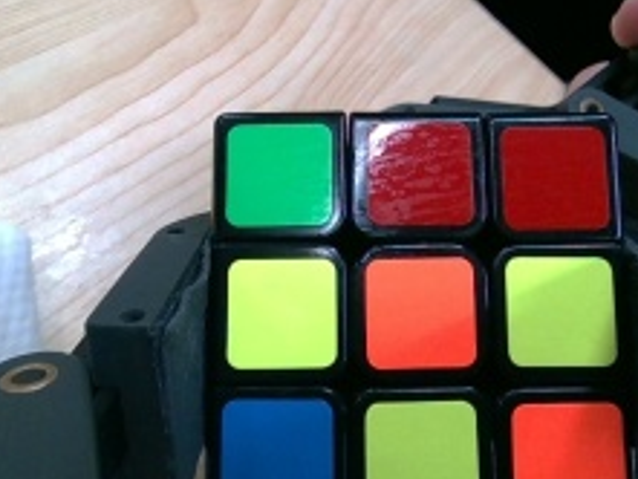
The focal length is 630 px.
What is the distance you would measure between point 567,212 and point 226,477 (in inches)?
2.40

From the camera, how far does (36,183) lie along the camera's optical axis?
0.608 feet

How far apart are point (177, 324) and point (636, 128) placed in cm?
9.7

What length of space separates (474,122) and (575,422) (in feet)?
0.147

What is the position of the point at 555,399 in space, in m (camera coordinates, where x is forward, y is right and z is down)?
(0.084, 0.032, 0.022)

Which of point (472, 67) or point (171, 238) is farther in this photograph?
point (472, 67)

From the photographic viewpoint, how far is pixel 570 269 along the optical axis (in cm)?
8.8

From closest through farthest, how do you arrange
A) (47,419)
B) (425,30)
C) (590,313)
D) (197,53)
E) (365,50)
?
(47,419) → (590,313) → (197,53) → (365,50) → (425,30)

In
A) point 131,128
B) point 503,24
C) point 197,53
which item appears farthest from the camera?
point 503,24

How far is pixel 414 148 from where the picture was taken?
0.304ft

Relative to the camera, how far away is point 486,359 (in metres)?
0.087

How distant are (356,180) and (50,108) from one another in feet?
0.476

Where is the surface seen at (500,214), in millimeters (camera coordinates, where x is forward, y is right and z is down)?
(91, 27, -4)

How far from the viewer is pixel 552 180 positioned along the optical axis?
0.298 feet

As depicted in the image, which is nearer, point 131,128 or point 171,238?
point 171,238

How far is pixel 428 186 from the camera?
0.301 ft

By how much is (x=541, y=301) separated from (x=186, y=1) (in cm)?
22.2

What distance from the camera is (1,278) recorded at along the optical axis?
0.529 feet

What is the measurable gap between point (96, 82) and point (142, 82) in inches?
0.65

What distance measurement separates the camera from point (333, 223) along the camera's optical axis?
0.092 metres

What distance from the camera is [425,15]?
0.359m

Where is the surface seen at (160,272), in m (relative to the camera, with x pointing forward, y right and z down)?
(0.083, -0.021, 0.004)

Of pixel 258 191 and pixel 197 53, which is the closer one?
pixel 258 191
